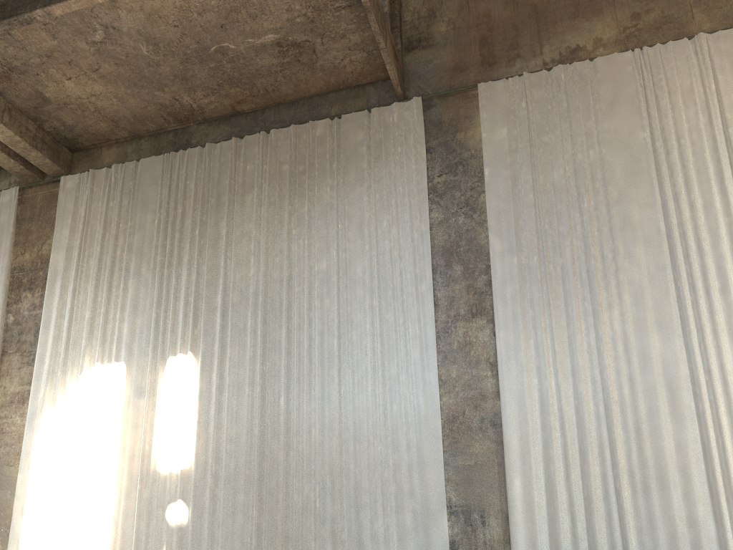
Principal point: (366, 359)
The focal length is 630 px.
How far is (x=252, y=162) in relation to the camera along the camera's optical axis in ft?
38.6

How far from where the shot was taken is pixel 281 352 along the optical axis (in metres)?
10.5

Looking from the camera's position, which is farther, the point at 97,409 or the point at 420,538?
the point at 97,409

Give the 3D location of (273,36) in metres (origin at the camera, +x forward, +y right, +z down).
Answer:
(10.54, -1.55, -5.43)

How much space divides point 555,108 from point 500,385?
4.68 m

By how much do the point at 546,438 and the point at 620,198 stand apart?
12.5 feet

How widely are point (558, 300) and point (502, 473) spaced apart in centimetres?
268

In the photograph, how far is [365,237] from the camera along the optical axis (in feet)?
34.7

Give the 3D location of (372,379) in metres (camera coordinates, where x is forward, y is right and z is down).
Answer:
(9.83, 0.10, 0.31)

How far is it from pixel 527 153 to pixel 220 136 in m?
6.01

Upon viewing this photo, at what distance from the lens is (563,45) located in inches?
421

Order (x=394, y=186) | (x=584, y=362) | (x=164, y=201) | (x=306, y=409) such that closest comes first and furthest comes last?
1. (x=584, y=362)
2. (x=306, y=409)
3. (x=394, y=186)
4. (x=164, y=201)

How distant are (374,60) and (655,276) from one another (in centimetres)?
609

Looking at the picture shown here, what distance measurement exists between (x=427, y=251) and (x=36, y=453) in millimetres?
7813

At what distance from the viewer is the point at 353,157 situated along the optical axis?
11136 millimetres

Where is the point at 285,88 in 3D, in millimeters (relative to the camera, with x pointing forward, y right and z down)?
(11739, -1516, -5067)

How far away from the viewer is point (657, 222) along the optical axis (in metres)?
9.22

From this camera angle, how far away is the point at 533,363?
9.26 m

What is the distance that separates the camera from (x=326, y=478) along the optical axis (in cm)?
965

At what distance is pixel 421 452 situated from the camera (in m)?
9.29

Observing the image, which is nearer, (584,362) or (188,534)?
(584,362)

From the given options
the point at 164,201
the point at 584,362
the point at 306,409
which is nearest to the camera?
the point at 584,362

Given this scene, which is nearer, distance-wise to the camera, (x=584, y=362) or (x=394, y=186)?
(x=584, y=362)
